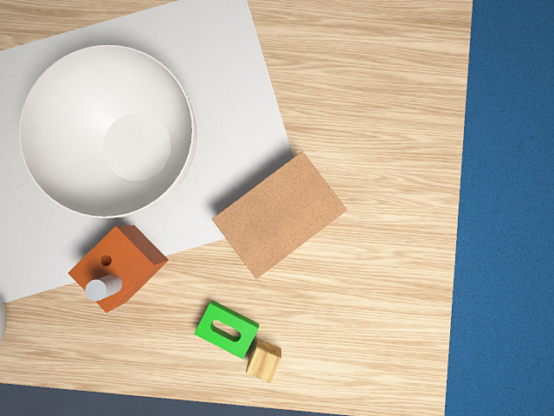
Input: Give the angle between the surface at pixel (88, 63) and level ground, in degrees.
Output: 79
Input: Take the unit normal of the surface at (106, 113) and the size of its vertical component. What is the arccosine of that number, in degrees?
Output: 34
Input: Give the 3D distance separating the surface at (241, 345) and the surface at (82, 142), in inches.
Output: 13.3
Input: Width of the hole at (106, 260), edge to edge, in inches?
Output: 0.5
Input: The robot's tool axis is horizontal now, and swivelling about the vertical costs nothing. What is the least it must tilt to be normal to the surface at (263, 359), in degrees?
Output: 90
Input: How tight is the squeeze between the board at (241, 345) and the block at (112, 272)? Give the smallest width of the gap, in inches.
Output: 3.2
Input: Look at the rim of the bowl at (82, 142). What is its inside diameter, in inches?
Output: 7.6
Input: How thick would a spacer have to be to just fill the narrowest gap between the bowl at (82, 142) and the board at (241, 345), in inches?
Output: 5.7
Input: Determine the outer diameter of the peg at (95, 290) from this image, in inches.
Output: 0.9
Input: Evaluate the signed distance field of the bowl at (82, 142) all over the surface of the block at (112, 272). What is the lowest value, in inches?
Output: 0.5
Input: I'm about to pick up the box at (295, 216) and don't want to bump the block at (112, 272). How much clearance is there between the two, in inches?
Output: 3.4
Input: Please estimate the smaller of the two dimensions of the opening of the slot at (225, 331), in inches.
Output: 0.6
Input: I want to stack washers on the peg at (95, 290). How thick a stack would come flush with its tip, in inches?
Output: 1.5
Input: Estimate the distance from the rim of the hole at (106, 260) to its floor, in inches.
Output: 0.6
